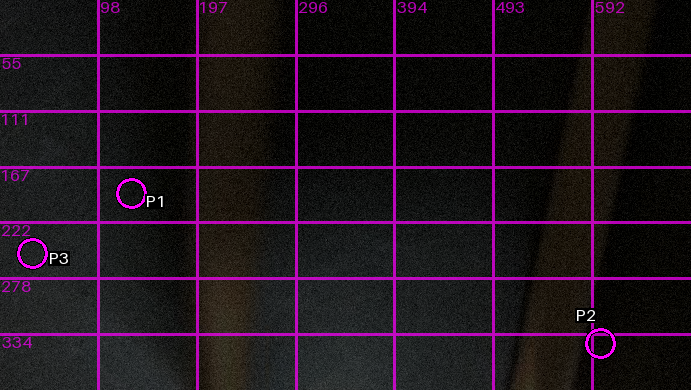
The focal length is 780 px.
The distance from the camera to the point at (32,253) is 0.096 m.
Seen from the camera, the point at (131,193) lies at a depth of 0.093 m.
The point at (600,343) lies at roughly 0.101 m from the camera.
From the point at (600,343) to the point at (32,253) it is 0.073 m.
